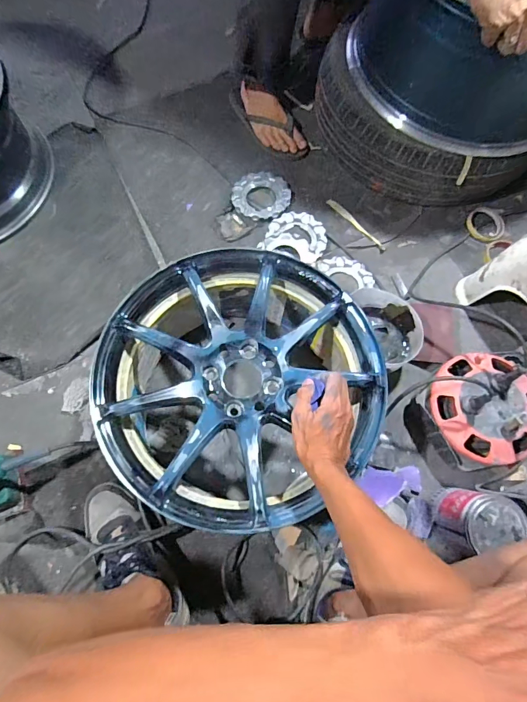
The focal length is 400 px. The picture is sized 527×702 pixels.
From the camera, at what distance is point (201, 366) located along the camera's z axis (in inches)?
24.58

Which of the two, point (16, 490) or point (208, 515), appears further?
point (16, 490)

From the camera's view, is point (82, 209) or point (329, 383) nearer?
point (329, 383)

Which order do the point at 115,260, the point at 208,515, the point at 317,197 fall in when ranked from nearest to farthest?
the point at 208,515, the point at 115,260, the point at 317,197

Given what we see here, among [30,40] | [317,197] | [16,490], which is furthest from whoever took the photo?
[30,40]

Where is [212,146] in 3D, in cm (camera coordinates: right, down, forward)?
(-12.6, -50.4, 98.5)

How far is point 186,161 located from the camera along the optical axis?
3.203ft

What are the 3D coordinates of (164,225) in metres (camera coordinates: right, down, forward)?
(-0.227, -0.287, 0.913)

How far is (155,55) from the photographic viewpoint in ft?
3.535

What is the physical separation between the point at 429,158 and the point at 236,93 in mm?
527

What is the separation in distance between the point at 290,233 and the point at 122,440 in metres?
0.571

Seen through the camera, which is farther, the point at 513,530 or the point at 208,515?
the point at 513,530

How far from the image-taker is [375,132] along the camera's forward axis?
84.1 cm

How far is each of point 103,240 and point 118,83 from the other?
490 millimetres

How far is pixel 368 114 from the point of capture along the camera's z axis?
2.743ft

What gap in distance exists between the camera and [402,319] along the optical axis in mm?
796

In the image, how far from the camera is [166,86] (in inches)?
41.06

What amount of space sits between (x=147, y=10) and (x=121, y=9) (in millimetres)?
87

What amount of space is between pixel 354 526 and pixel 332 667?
20.8 centimetres

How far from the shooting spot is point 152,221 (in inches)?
35.98

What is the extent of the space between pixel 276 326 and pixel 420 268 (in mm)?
360

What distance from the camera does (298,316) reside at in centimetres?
76.1

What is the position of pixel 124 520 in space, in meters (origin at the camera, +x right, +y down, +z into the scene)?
(-0.233, 0.283, 0.667)
